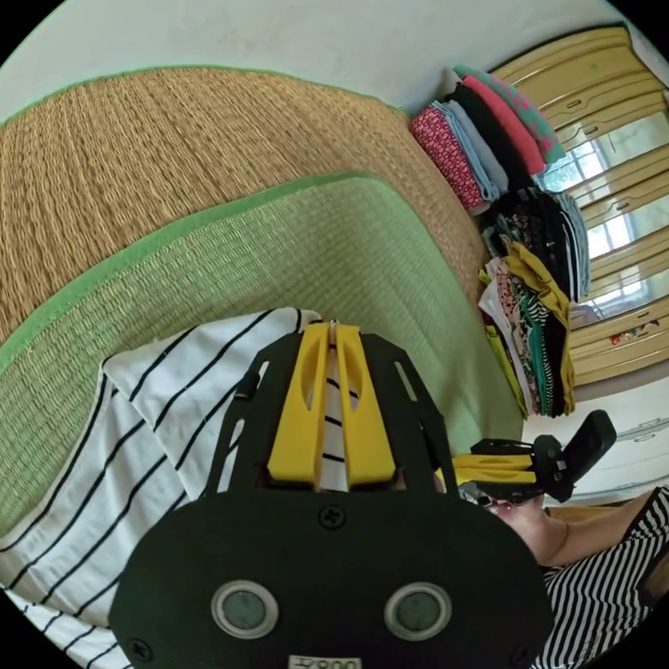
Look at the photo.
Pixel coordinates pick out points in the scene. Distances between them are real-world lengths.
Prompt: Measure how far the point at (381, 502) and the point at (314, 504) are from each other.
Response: 1.6 cm

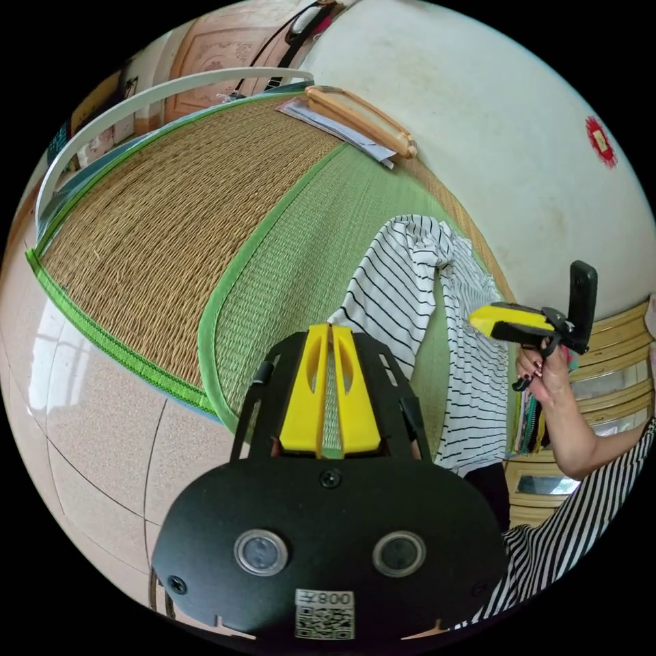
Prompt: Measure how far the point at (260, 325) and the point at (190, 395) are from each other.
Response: 8.7 cm

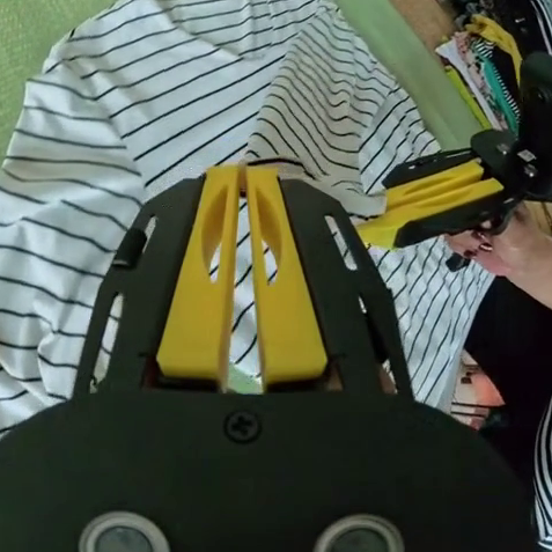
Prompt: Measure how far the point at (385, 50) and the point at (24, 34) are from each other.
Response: 73.0 cm

